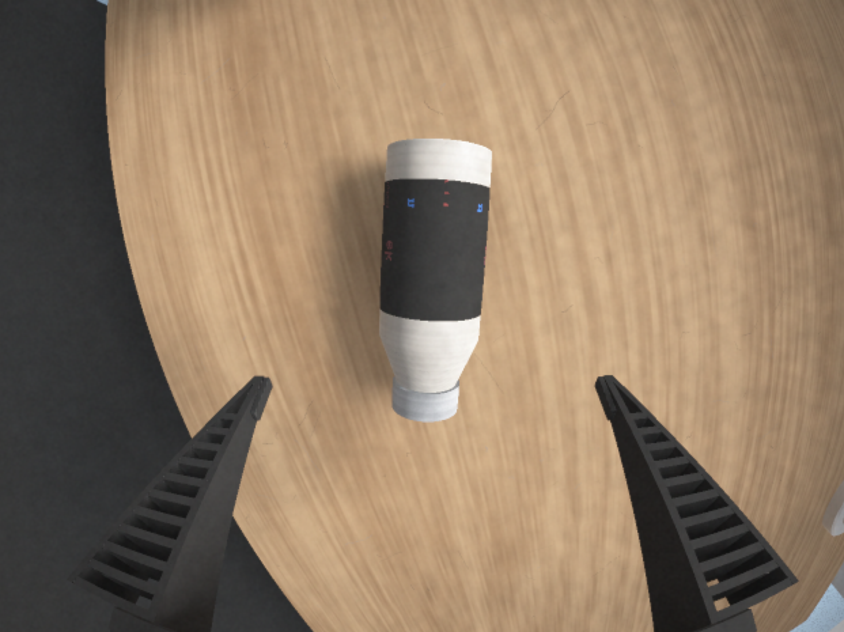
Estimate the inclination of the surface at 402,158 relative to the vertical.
52 degrees
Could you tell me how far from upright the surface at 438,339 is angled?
79 degrees
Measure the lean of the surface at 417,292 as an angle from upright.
78 degrees
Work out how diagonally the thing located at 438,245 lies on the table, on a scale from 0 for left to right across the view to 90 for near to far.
87 degrees
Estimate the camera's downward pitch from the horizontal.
77 degrees
